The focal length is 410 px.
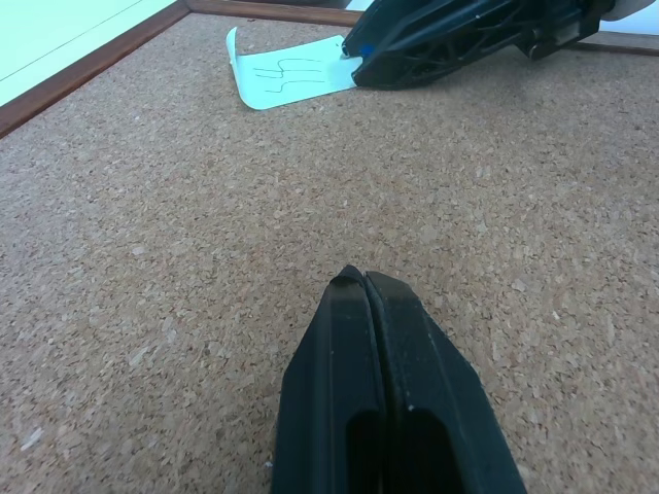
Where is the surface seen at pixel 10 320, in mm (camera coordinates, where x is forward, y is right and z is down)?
(108, -86, 19)

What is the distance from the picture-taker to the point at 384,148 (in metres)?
0.148

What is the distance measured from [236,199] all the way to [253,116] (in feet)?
0.166

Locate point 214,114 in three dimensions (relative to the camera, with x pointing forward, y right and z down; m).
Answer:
(0.170, -0.049, -0.058)

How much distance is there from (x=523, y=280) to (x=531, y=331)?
0.016 metres

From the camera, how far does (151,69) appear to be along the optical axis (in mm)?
202

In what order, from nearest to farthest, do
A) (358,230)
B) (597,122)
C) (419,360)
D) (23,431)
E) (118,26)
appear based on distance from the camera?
1. (419,360)
2. (23,431)
3. (358,230)
4. (597,122)
5. (118,26)

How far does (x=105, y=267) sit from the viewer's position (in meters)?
0.118

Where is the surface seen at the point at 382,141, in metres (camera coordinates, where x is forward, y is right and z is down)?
(0.151, 0.019, -0.041)

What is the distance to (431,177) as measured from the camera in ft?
0.449

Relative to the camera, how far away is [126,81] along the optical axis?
0.638 feet

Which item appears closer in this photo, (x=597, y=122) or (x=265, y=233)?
(x=265, y=233)

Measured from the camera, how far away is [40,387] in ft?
0.312

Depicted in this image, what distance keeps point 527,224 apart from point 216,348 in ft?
0.311

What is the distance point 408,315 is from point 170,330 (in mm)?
61

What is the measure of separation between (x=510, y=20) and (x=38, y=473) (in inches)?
8.04

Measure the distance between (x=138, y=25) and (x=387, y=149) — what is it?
18.8 centimetres

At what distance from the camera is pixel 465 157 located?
0.142 meters

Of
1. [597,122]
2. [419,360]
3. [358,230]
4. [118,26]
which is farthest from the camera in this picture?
[118,26]

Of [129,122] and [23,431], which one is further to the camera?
[129,122]

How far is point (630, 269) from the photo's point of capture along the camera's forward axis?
0.109 meters

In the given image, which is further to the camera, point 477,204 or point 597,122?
point 597,122

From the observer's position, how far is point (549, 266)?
111 mm
